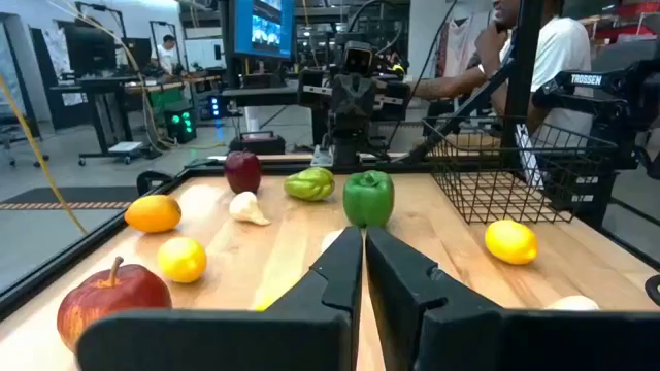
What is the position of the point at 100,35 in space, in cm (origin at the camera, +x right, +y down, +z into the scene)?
(-277.9, -183.8, 395.4)

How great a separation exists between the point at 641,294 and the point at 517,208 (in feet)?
0.72

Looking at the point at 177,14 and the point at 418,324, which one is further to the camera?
the point at 177,14

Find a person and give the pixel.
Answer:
(563, 56)

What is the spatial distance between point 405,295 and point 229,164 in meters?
0.61

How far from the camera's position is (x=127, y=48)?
4049mm

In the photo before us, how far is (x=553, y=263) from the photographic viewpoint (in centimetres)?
41.4

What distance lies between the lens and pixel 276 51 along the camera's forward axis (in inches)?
63.87

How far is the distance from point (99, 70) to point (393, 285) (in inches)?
197.36

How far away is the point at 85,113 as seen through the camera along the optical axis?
16.713ft

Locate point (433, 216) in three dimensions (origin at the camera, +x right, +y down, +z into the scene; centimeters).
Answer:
(16.4, 4.5, 54.4)

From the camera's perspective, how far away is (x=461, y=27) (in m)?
4.42

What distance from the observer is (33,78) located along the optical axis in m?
4.48

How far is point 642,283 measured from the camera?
37.4cm

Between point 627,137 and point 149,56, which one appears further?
point 149,56

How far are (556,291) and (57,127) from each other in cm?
622.3

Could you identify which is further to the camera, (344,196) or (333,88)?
(333,88)

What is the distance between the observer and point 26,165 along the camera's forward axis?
13.921 feet
